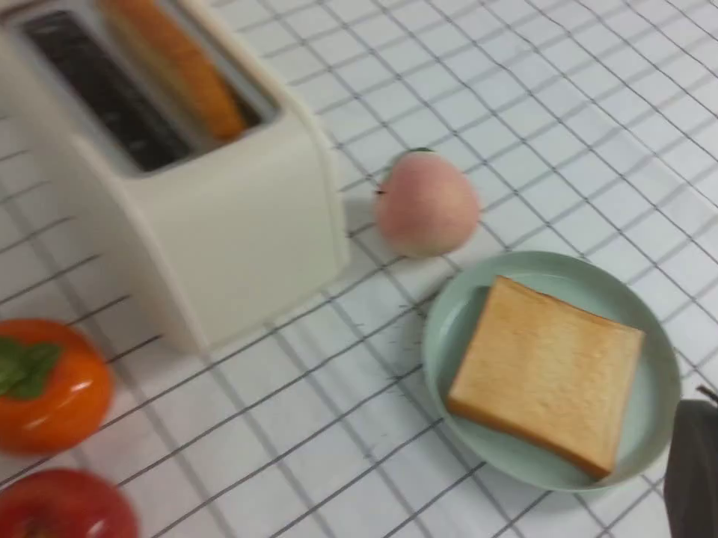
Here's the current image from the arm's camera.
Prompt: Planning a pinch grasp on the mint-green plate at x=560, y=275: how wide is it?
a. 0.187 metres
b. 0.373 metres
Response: a

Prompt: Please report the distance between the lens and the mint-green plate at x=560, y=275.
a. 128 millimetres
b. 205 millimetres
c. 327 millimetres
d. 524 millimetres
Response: d

